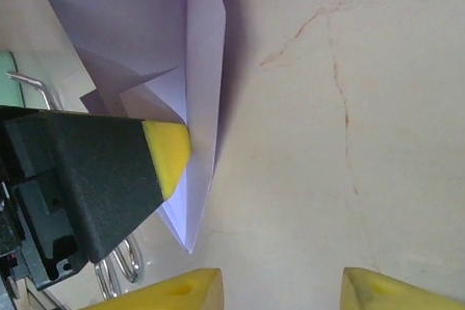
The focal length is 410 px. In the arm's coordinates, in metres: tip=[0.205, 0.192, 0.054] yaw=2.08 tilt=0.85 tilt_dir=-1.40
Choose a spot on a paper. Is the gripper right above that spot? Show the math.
Paper: pixel (155, 22)
Spot straight below the gripper: (390, 232)
Error right in the image ≈ -0.109 m
Error up in the image ≈ 0.065 m
Image right, in the arm's axes = (cos(yaw), sin(yaw)) = (cos(2.08), sin(2.08)) = (-0.487, 0.873)
Image up, in the arm's axes = (-sin(yaw), cos(yaw)) = (-0.873, -0.487)
Move = error right × image right + error up × image up = -0.109 × (-0.487, 0.873) + 0.065 × (-0.873, -0.487) = (-0.004, -0.127) m
New position = tip + move = (0.205, 0.192) + (-0.004, -0.127) = (0.201, 0.065) m
Distance to move = √((-0.004)² + (-0.127)²) = 0.127 m
Lined up (within 0.02 m)? 0.127 ≥ 0.02, so no
